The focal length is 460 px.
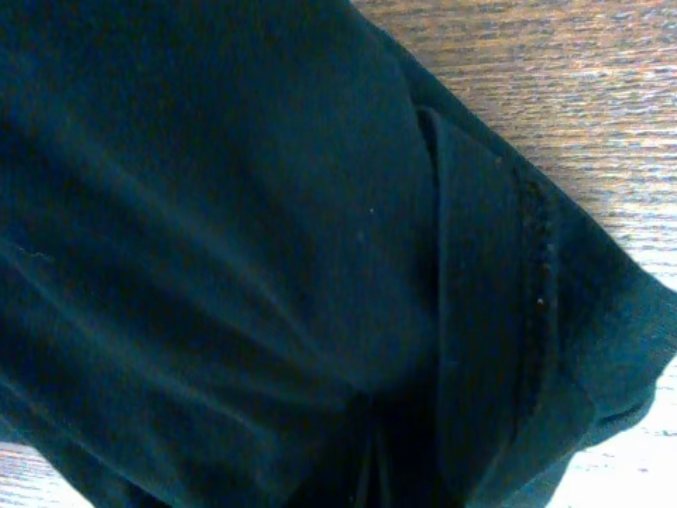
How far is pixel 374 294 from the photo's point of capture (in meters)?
0.089

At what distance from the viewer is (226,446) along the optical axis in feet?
0.365

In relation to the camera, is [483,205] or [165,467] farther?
[165,467]

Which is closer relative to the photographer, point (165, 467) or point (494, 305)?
point (494, 305)

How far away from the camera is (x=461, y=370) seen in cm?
8.6

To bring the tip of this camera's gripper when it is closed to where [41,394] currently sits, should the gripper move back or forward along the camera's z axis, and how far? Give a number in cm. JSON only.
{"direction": "forward", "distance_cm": 2.0}

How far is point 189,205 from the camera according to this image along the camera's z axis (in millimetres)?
93

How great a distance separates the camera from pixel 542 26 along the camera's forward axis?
0.276 ft

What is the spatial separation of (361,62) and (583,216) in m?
0.051

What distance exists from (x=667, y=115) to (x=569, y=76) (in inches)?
0.77

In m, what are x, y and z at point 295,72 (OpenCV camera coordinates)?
(-0.008, -0.033, 0.084)

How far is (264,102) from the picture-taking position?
86mm

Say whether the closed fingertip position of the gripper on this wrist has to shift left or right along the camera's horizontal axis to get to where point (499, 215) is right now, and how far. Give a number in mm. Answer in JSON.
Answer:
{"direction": "right", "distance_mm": 23}

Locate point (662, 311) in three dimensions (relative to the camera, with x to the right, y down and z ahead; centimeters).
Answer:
(6.3, 1.1, 8.4)

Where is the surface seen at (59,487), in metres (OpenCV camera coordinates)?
(-0.083, 0.070, 0.143)

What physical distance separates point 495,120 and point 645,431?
0.238 feet

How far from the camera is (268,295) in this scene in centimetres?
9.4

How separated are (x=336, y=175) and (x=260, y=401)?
2.06 inches

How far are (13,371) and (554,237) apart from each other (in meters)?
0.126

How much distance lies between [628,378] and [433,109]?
6.6cm

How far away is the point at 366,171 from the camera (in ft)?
0.282

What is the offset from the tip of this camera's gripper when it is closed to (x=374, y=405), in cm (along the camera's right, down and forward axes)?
(0.0, -0.5, -0.7)

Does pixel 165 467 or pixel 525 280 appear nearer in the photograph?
pixel 525 280

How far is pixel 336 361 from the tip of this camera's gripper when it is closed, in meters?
0.015

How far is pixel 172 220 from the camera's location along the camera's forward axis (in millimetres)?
96
